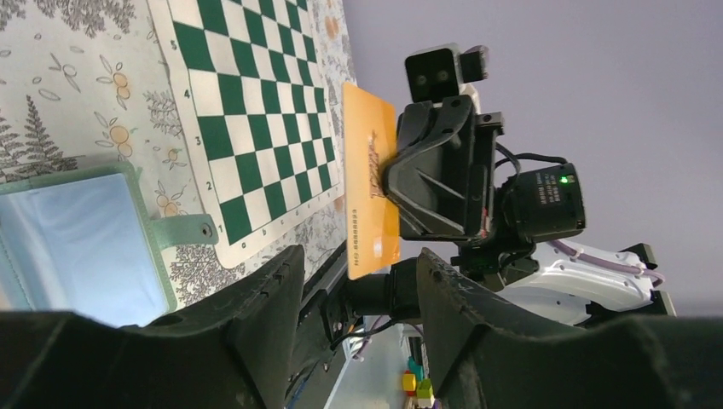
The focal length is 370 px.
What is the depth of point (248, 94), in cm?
37.2
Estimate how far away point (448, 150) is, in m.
0.246
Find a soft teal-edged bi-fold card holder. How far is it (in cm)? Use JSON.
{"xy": [83, 242], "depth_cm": 19.4}
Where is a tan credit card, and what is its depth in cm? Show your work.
Location: (370, 118)
Edge pixels: (368, 93), (374, 271)
Size in pixels = sqrt((374 - 368)^2 + (271 - 93)^2) = 178 px
Physical size ≈ 8.5 cm
Distance from the camera = focal length * physical size / size in pixels = 370 * 8.5 / 178 = 17.7 cm
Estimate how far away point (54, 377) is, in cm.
3.3
